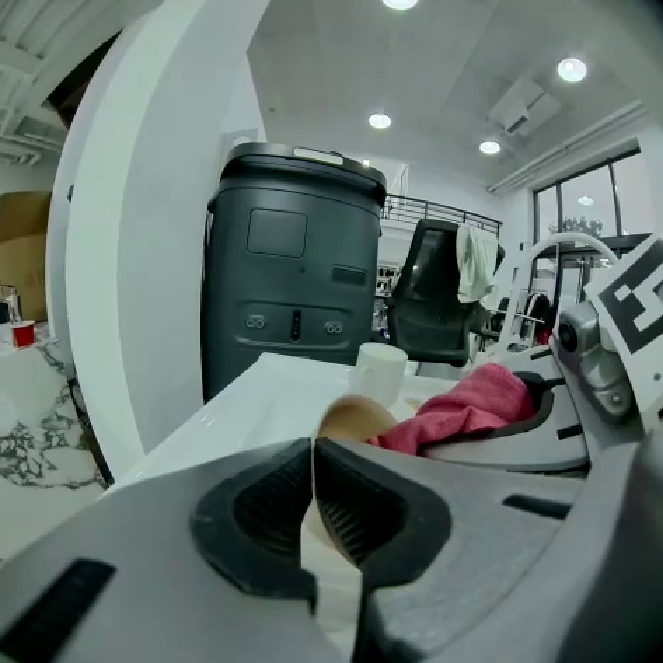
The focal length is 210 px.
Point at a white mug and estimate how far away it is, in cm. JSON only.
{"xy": [379, 373], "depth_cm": 32.5}
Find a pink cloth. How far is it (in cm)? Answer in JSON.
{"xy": [491, 398], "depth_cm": 11.2}
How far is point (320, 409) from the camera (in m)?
0.337
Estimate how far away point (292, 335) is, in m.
0.618
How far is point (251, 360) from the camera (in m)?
0.611
